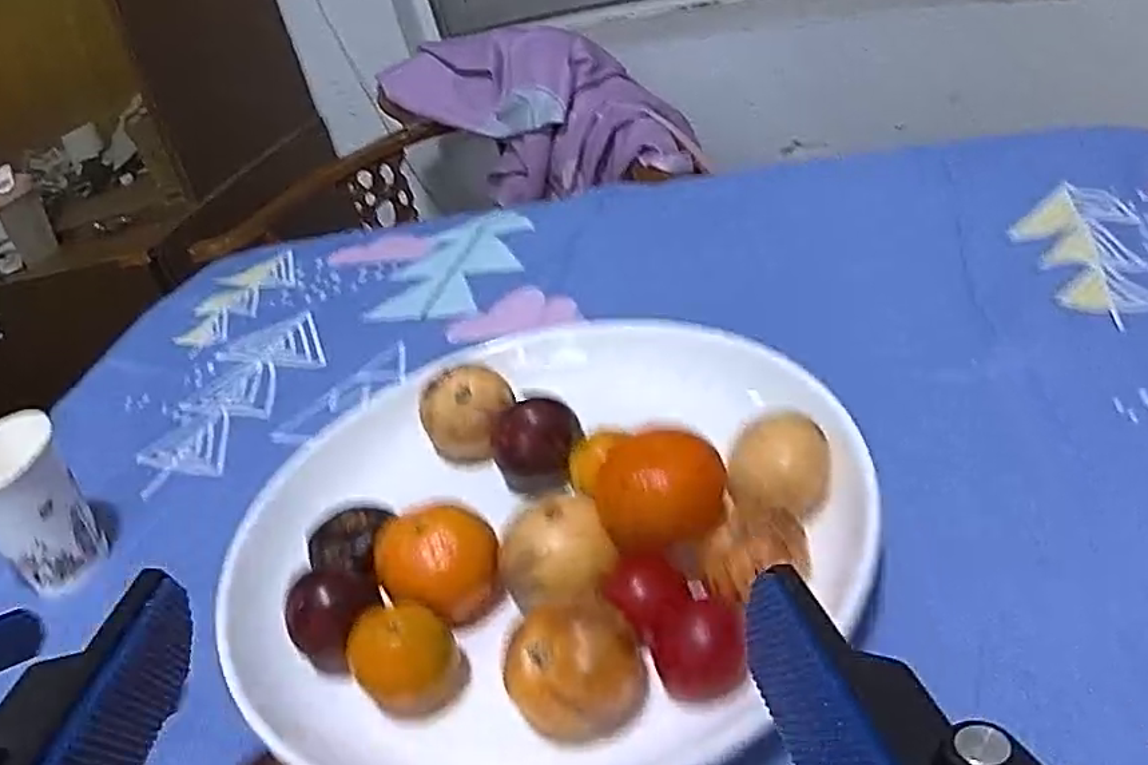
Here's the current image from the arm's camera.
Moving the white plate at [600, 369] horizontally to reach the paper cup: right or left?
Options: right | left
left
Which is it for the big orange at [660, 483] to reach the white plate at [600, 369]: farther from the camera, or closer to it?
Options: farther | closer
farther
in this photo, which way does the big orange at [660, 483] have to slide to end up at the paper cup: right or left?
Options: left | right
left
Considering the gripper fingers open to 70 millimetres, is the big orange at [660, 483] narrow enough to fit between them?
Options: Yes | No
Yes
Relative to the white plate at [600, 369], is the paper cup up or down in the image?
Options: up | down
down
